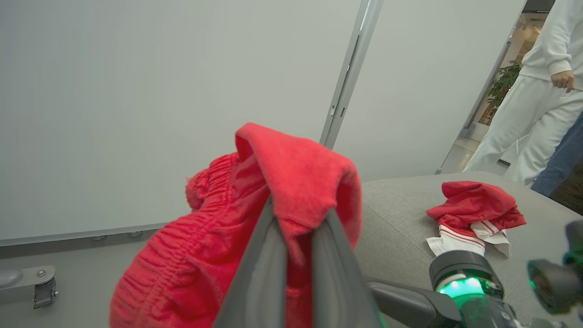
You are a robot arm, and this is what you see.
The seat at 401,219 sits 19.6 inches from the camera.
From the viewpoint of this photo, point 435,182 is 28.6 inches away.
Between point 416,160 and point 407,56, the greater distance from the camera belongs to point 416,160.
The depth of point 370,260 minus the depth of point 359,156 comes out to -18.1 inches.
